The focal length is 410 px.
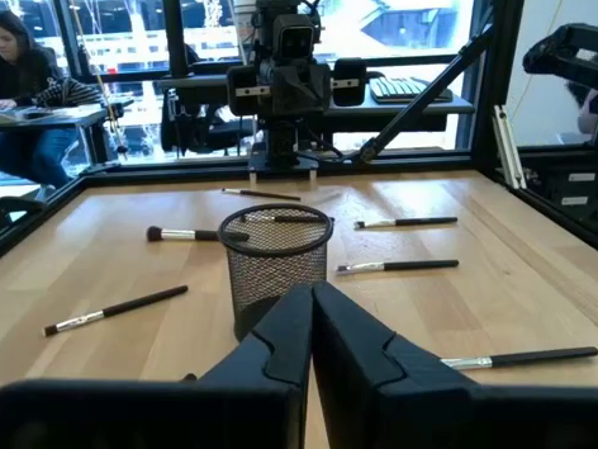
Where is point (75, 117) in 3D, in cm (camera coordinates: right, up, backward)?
(-109.4, 52.4, -193.5)

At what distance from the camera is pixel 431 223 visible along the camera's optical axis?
56.6 cm

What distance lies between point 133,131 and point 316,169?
2858mm

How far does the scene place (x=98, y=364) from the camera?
1.062ft

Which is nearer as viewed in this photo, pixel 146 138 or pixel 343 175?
pixel 343 175

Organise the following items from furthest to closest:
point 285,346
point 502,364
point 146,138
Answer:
point 146,138 → point 502,364 → point 285,346

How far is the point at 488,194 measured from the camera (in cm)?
66.4

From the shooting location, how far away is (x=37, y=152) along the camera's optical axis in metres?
2.441

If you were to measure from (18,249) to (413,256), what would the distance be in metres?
0.507

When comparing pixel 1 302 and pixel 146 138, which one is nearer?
pixel 1 302

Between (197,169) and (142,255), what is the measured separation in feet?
1.031

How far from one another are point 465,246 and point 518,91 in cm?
50.7

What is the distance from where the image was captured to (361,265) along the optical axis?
18.05 inches

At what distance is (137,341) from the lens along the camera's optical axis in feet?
1.148

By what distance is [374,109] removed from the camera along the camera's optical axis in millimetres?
980

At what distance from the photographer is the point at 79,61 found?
9.682 ft

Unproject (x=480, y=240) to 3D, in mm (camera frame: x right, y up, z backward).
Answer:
(223, -20, -519)
